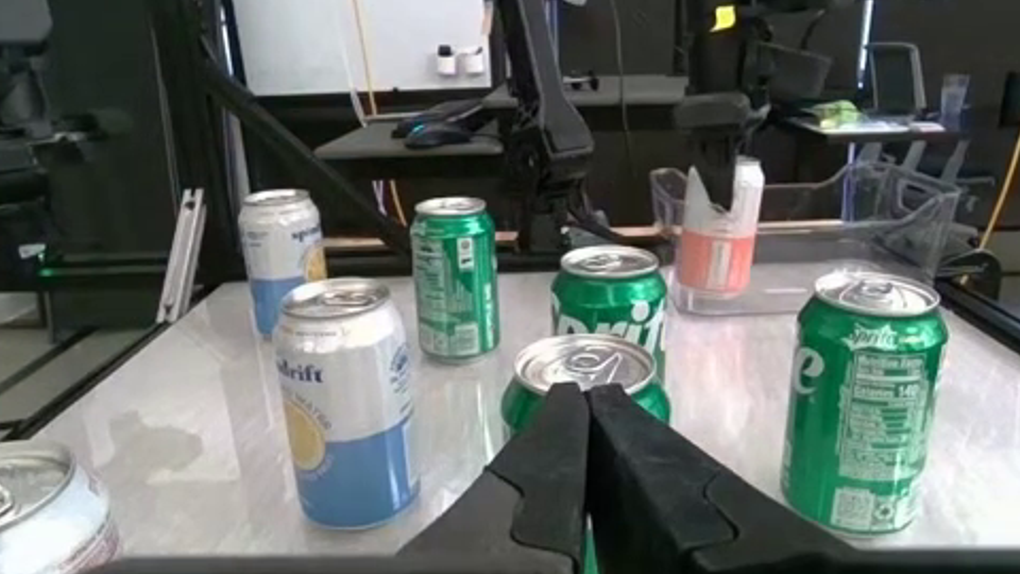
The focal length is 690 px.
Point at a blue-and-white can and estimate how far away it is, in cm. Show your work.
Pixel: (345, 366)
Edge pixels: (336, 279), (356, 529)
Size in pixels = √((356 − 336)² + (529 − 279)²) = 251 px
Actual size ≈ 13.0 cm
Depth = focal length × actual size ÷ size in pixels = 690 × 13.0 ÷ 251 = 35.7 cm
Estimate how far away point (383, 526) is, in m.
0.36
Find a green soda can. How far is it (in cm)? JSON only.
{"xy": [585, 358], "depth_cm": 25.6}
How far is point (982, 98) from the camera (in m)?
2.85
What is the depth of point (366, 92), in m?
3.19
